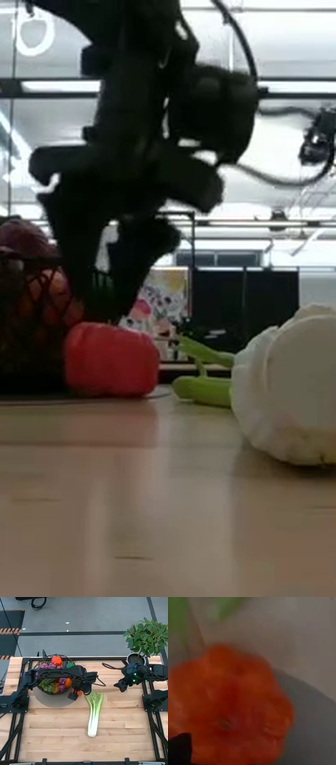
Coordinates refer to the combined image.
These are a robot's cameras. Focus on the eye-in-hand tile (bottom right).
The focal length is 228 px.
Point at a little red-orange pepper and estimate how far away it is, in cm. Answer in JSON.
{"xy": [225, 714], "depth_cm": 13.2}
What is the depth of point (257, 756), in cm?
13.5
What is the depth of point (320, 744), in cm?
20.2
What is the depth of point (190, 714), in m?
0.128
